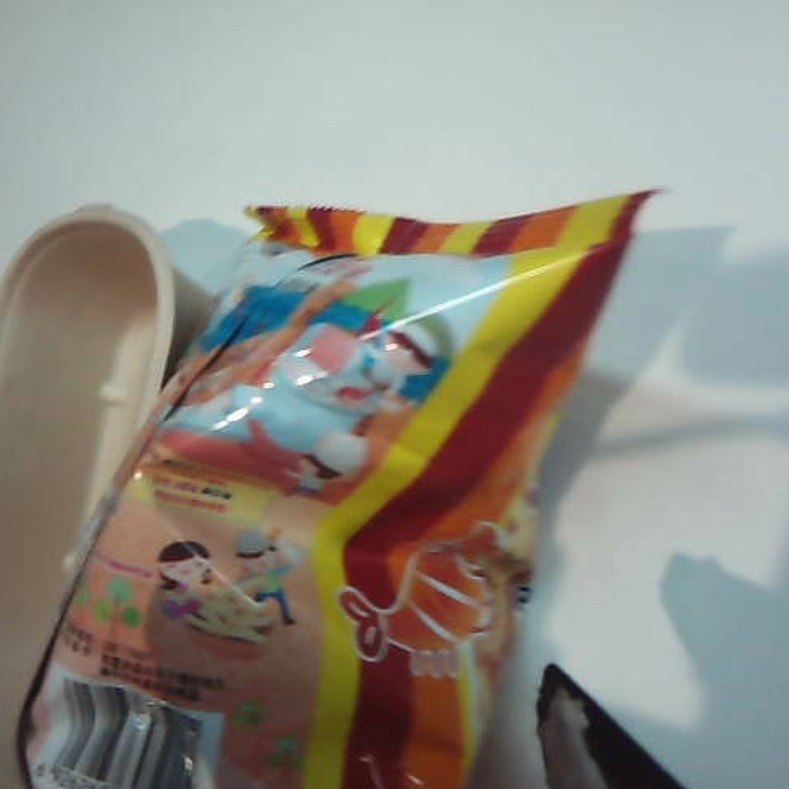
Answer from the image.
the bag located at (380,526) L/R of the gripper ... Right.
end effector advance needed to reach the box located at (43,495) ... 6.3 inches.
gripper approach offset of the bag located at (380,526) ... 1.5 inches.
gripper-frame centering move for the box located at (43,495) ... 3.8 inches left and 4.0 inches down.
